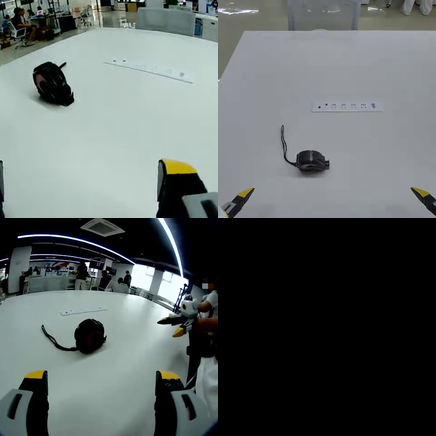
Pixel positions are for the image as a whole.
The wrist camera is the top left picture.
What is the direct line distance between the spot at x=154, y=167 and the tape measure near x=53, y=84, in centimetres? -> 25.0cm
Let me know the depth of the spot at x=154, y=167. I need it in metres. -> 0.216m
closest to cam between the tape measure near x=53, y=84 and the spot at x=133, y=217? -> The spot at x=133, y=217
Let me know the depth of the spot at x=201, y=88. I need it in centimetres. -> 36.5cm
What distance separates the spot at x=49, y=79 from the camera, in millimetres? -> 309mm
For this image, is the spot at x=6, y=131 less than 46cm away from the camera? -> Yes
